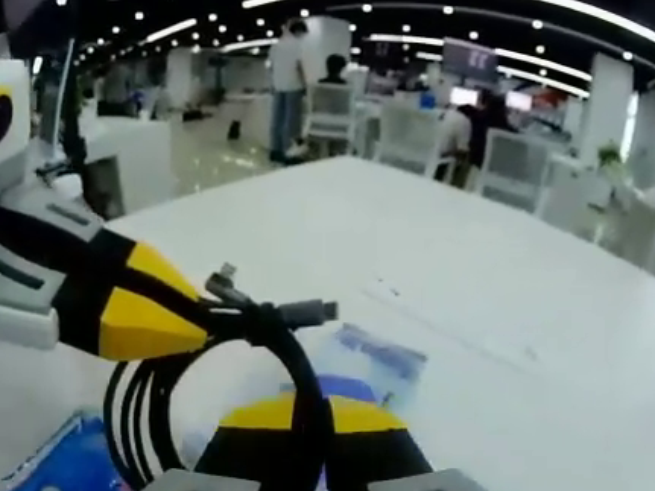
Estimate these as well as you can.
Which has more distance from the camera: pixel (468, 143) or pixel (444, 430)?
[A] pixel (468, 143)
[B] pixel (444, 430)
A
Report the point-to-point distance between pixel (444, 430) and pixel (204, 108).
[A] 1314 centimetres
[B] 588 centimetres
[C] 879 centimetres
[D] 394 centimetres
B
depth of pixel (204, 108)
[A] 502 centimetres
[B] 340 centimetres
A
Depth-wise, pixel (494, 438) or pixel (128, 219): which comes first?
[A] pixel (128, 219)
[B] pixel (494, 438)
B
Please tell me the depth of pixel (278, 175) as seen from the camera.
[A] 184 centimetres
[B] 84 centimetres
B
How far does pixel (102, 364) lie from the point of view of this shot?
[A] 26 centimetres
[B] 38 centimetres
A
